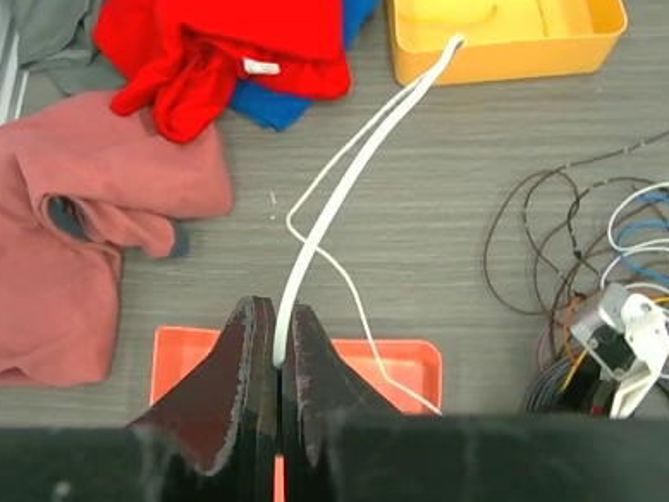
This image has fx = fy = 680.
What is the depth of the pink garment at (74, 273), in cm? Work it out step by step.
Physical size ≈ 24.1 cm
Endpoints: (53, 385), (108, 95)
Size in the image = √((108 − 53)² + (385 − 95)²) = 295 px
Distance from the camera = focal length × physical size / size in the image = 680 × 24.1 / 295 = 55.6 cm
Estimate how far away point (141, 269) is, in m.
0.56
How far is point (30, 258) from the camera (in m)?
0.52
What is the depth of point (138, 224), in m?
0.51
